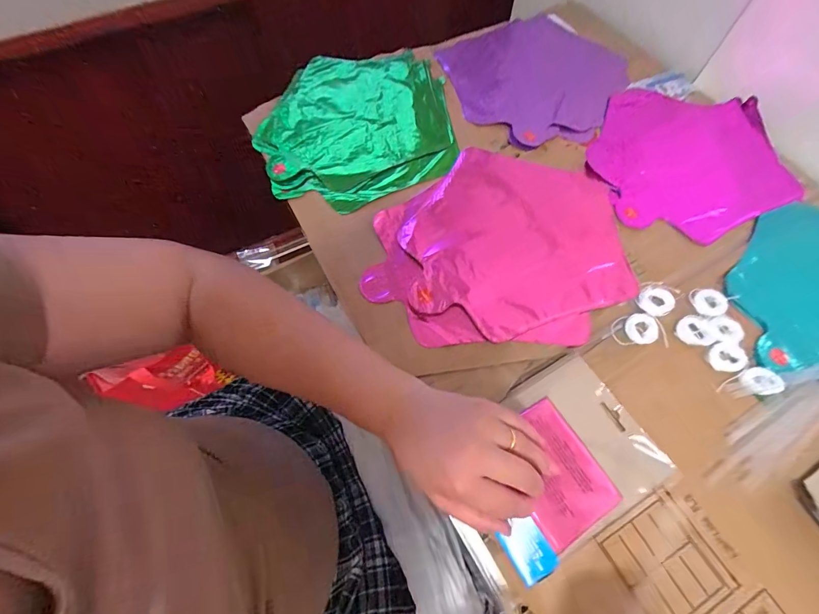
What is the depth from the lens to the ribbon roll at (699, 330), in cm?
34.1
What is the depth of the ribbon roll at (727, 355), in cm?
33.3
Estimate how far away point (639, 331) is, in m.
0.339
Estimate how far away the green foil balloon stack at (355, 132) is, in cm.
46.4
